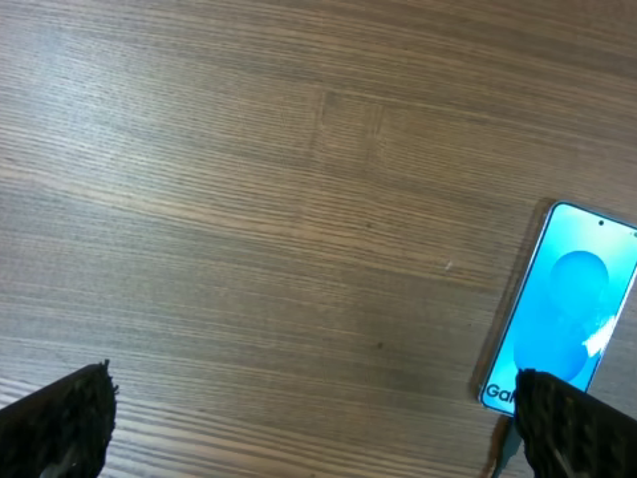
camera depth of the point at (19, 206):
27 centimetres.
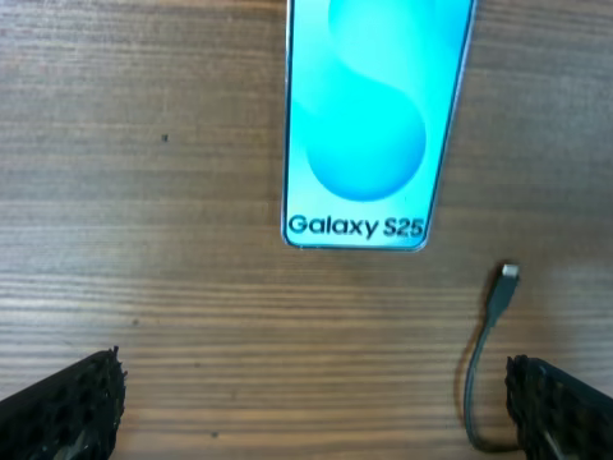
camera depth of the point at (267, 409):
26 centimetres.
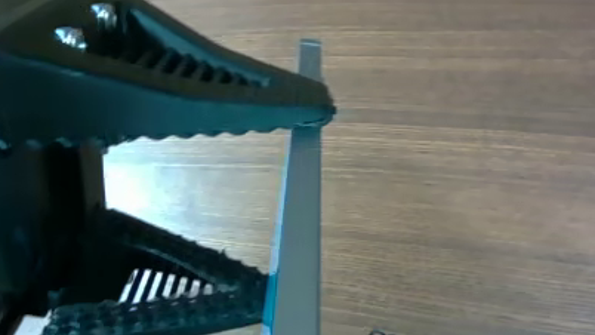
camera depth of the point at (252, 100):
12 centimetres.
